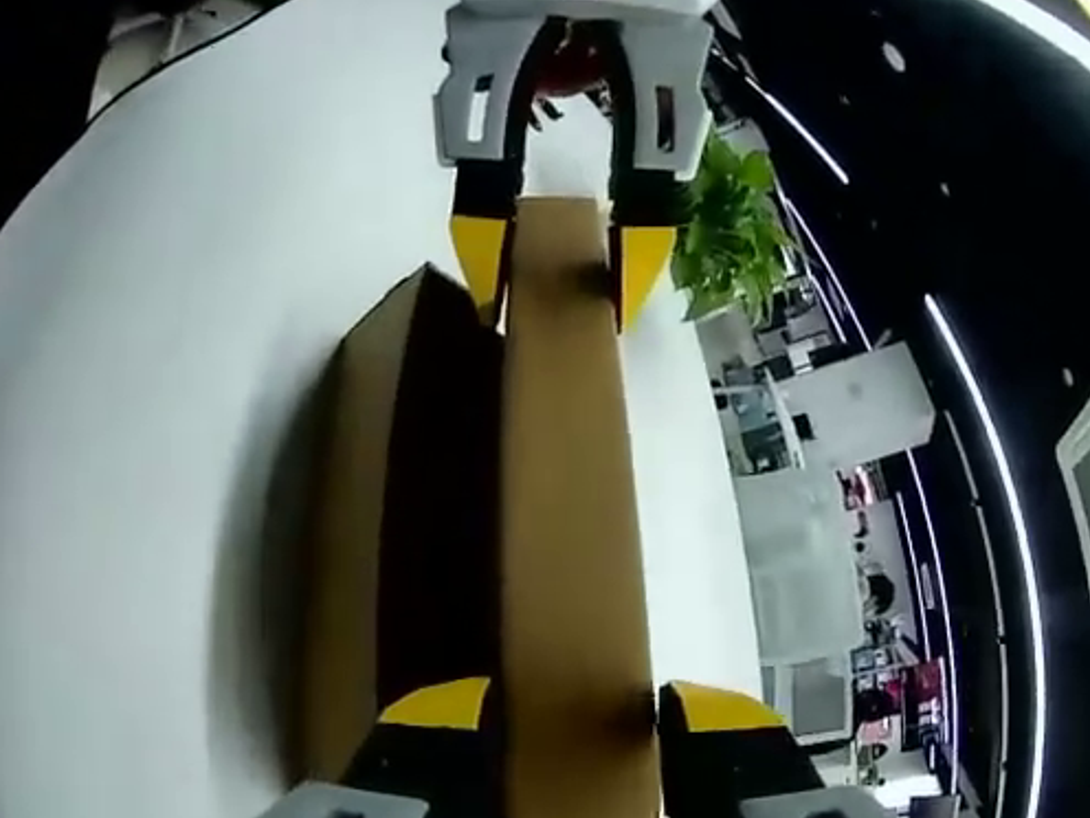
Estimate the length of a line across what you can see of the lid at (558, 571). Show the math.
Actual span ~ 3.6 cm
Edges: (502, 574), (642, 568)
Span in pixels = sqrt((642 - 502)**2 + (574 - 568)**2) = 140 px
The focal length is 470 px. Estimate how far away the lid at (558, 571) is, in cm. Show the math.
Depth = focal length * actual span / span in pixels = 470 * 3.6 / 140 = 12.1 cm
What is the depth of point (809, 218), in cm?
492.9
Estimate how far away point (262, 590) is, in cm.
19.6
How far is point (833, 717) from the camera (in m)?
1.85
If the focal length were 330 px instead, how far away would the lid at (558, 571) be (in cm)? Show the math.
Depth = focal length * actual span / span in pixels = 330 * 3.6 / 140 = 8.5 cm
